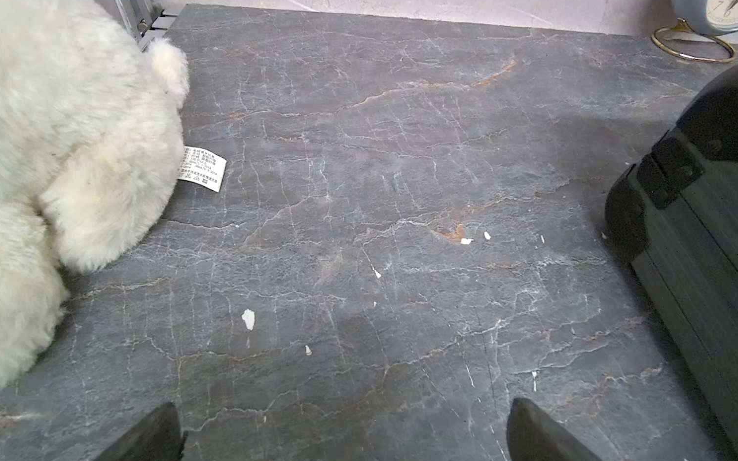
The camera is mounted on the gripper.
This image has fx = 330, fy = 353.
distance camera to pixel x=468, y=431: 145 mm.
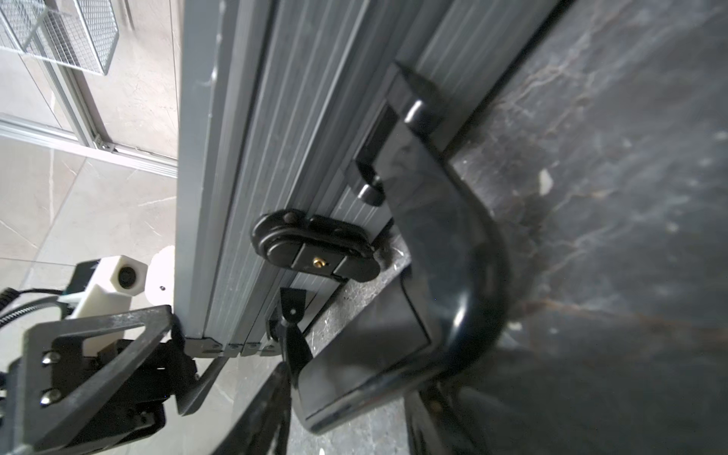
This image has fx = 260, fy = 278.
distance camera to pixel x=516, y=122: 86 mm.
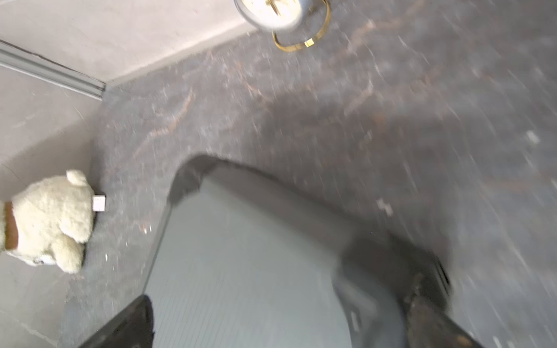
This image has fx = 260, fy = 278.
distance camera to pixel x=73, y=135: 624 mm.
